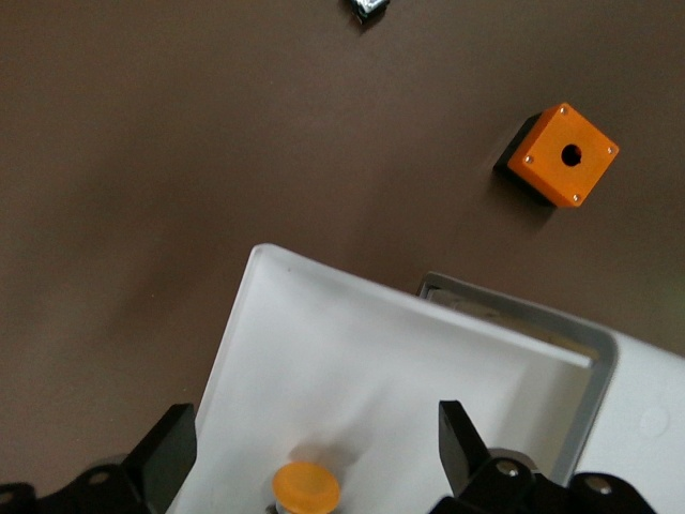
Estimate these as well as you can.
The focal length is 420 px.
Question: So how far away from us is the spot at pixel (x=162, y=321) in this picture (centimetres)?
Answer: I'd say 44.8cm.

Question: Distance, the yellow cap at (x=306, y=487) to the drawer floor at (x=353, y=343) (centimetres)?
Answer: About 9.0cm, straight-line.

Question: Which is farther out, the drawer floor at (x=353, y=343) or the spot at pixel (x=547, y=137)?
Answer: The spot at pixel (x=547, y=137) is more distant.

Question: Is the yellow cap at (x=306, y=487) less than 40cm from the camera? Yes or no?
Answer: Yes.

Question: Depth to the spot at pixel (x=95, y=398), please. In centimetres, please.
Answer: It's roughly 45.1cm from the lens.

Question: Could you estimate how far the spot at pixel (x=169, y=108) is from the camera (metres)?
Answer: The depth is 0.423m.

